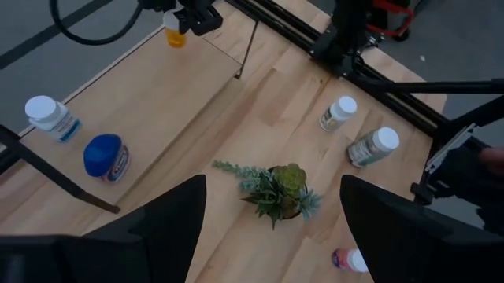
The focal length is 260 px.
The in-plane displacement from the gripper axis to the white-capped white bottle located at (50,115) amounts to 32 centimetres left and 3 centimetres down.
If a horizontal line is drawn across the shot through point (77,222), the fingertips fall above it.
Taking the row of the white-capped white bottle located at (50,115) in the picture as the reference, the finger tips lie below it.
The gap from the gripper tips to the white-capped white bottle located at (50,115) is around 42 centimetres.
